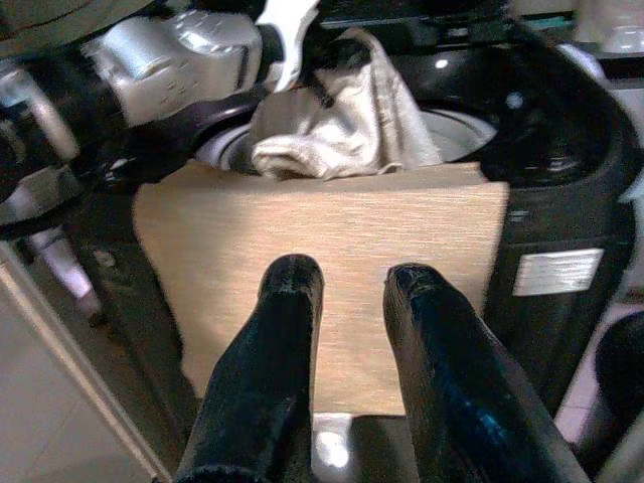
Under 1300 millimeters from the camera, the spot at pixel 474,124? Answer: yes
What's the camera depth reading for the spot at pixel 467,29 (mm)? Reply in plain English. Answer: The z-distance from the camera to the spot at pixel 467,29 is 559 millimeters.
In this picture, how far from the camera is the spot at pixel 340,170 (mm)? Reply in plain English. Answer: The spot at pixel 340,170 appears at a camera distance of 394 millimeters.
Which has the larger depth value, the spot at pixel 244,116 or the spot at pixel 443,73? Reply in plain English. Answer: Of the spot at pixel 244,116 and the spot at pixel 443,73, the more distant from the viewpoint is the spot at pixel 244,116.
The spot at pixel 543,87 — depth (mm)? Reply in plain English. Answer: In camera coordinates, the spot at pixel 543,87 has a depth of 432 millimeters.
How far is the spot at pixel 82,436 from me, looking through this camera (mm)? Reply in plain English. Answer: The camera's distance to the spot at pixel 82,436 comes out to 587 millimeters.
The spot at pixel 443,73 is how far from the spot at pixel 474,124 (mm)? Reply in plain English. Answer: From the spot at pixel 474,124 to the spot at pixel 443,73 it is 93 millimeters.
